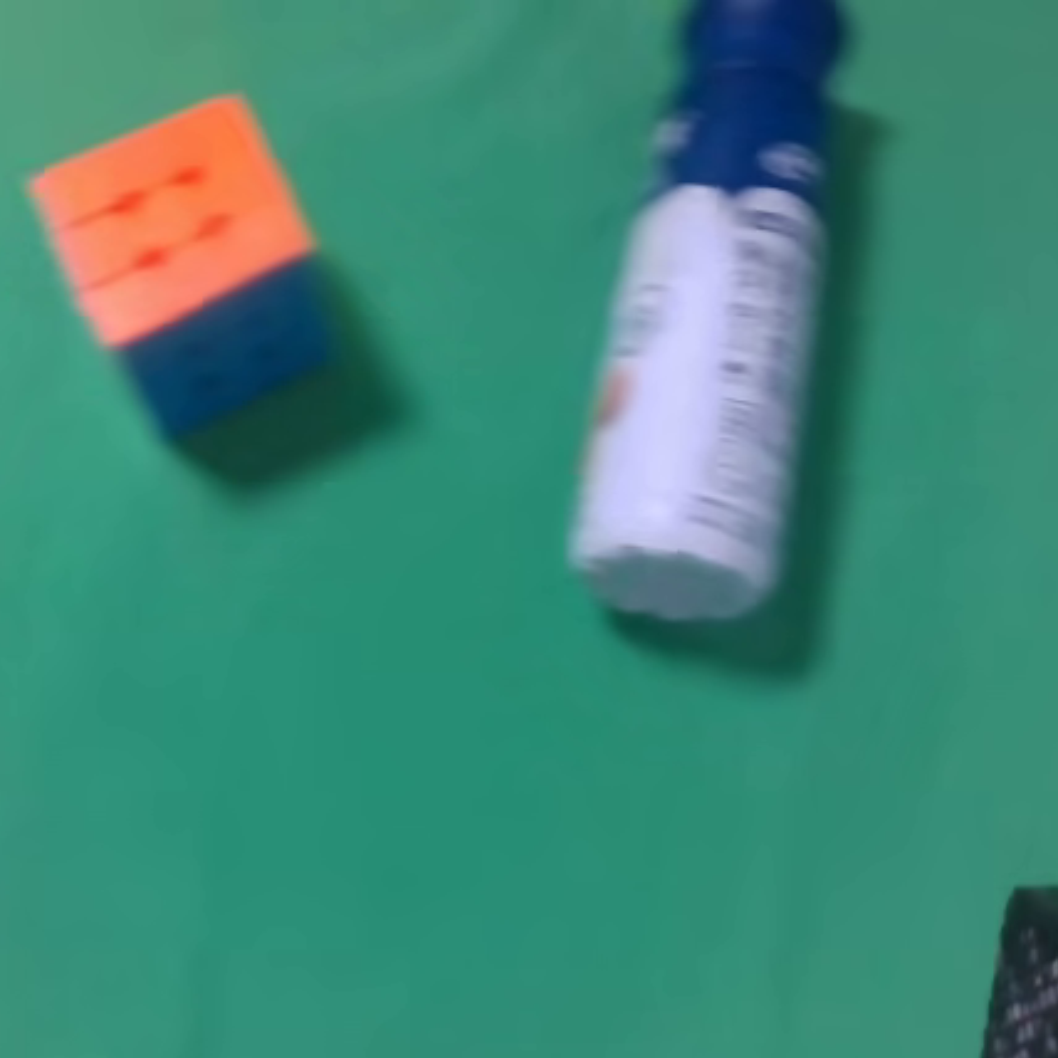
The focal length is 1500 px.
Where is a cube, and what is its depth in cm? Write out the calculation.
Location: (176, 228)
Endpoints: (133, 135), (253, 398)
Apparent span = sqrt((253 - 133)^2 + (398 - 135)^2) = 289 px
True span: about 7.5 cm
Depth = focal length * true span / apparent span = 1500 * 7.5 / 289 = 38.9 cm
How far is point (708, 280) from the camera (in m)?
0.37
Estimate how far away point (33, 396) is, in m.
0.42
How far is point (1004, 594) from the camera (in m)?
0.39
